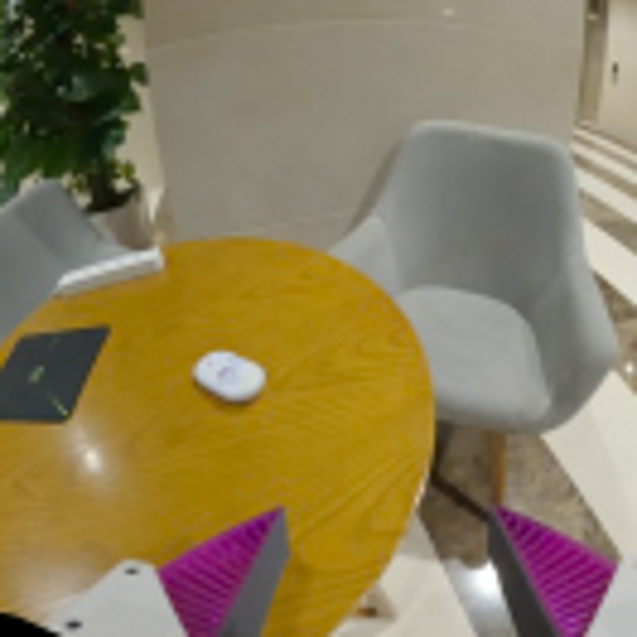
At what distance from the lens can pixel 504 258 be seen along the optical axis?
1.12 meters

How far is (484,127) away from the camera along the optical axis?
104.8 centimetres

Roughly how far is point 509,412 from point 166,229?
270.0cm

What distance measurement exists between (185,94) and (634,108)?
6.85m

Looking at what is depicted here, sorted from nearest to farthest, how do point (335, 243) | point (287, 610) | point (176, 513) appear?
point (287, 610), point (176, 513), point (335, 243)

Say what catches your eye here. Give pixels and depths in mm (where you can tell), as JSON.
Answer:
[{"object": "dark square mat", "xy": [45, 373], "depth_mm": 571}, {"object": "broad cream column", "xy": [296, 12], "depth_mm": 911}, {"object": "potted plant", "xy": [55, 69]}, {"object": "round wooden table", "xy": [142, 518], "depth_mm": 377}]

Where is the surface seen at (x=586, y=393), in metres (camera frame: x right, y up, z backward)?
(0.530, -0.143, -0.713)

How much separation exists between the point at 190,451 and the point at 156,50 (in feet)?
3.33

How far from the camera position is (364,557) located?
31.7cm

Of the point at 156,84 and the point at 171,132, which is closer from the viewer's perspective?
the point at 156,84

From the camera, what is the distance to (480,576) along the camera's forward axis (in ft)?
2.94

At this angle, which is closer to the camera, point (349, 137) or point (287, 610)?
point (287, 610)

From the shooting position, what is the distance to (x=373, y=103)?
1129 millimetres

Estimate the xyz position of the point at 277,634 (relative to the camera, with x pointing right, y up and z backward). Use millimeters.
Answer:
(-45, -246, -265)

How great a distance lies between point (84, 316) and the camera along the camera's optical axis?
26.87 inches

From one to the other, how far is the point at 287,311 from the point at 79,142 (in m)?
1.39

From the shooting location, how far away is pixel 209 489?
1.319 ft

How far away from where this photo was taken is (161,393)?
0.52 metres
